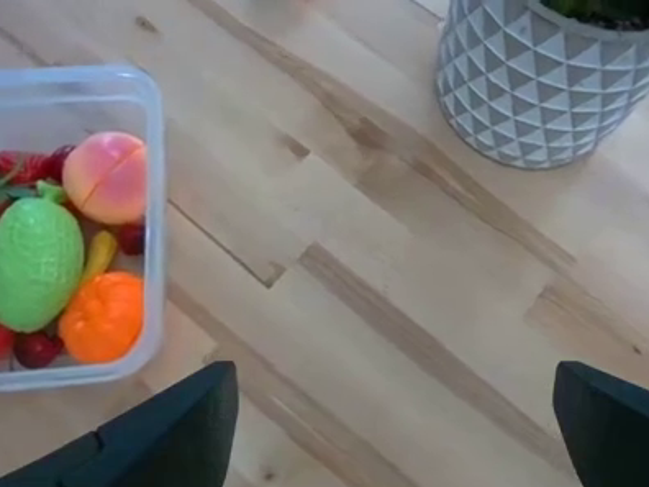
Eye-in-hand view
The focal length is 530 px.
In gripper coordinates, the offset from the fingertips to the potted plant is three inches right, three inches up and eight inches forward.
The left-right offset of the red berry at (38, 346) with respect to the end effector is seven inches left.
With respect to the gripper tips, the lateral displacement of the green fruit is seven inches left.
In the gripper's forward direction, the gap from the tips to the red berry at (38, 346) measures six inches.
The axial distance from the jaws to the green fruit is six inches.
